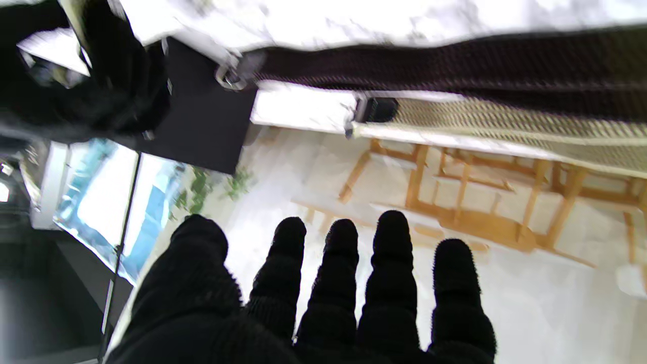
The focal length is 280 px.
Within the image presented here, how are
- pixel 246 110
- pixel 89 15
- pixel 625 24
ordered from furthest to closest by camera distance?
pixel 246 110
pixel 89 15
pixel 625 24

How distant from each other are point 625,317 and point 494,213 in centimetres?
25.4

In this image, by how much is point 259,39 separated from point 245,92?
15.0 centimetres

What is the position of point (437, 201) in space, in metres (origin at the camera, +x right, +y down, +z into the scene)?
(0.266, 0.018, 0.609)

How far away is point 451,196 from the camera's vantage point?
600 mm

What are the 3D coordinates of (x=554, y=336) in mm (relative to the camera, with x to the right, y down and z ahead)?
(419, 253, 480)

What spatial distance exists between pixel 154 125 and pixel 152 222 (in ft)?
5.31

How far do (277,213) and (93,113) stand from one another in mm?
613

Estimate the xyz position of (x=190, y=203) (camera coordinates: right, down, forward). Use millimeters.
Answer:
(-469, 37, 1017)

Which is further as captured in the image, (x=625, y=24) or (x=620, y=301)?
(x=620, y=301)

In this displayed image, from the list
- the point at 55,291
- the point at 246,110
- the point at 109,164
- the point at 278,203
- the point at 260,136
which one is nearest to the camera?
the point at 246,110

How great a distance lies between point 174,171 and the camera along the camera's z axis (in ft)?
5.23

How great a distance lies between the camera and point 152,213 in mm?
1618

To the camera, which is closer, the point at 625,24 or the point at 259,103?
the point at 625,24

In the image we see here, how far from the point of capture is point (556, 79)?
150 mm

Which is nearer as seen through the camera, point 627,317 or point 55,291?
point 627,317

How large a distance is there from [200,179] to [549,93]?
3.429ft

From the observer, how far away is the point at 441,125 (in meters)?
0.28

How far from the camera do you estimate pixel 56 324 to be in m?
3.08

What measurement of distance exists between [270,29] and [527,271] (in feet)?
1.95

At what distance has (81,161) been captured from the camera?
2337 mm

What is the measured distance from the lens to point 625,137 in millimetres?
191

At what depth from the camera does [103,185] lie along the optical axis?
2.04 meters
